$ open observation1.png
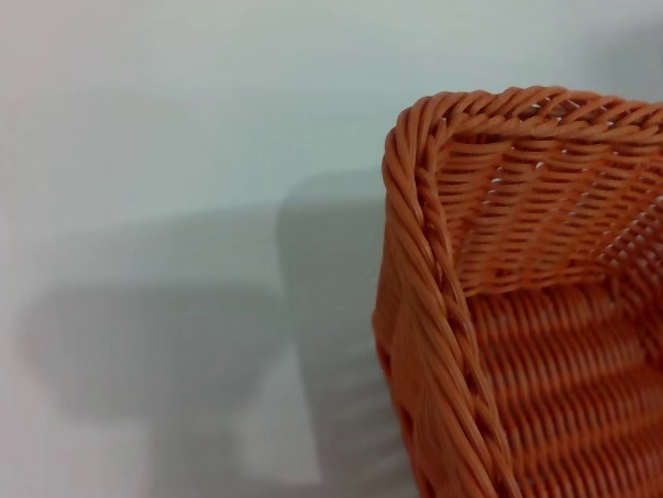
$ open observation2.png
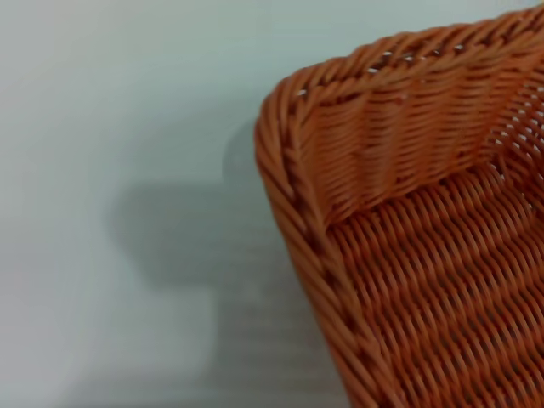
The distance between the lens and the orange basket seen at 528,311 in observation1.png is 30.7 centimeters.
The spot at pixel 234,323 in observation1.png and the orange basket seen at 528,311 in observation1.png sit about 13.2 centimeters from each other.
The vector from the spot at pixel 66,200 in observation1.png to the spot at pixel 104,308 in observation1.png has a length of 5.5 centimeters.
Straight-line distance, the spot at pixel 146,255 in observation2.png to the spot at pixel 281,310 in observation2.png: 7.2 centimeters.
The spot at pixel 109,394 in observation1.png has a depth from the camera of 26.1 centimeters.
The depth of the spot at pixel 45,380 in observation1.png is 25.9 centimeters.
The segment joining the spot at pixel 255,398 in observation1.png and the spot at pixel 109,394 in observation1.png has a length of 5.7 centimeters.
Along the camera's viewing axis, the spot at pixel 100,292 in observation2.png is 24.5 centimeters out.
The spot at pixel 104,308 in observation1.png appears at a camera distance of 27.6 centimeters.
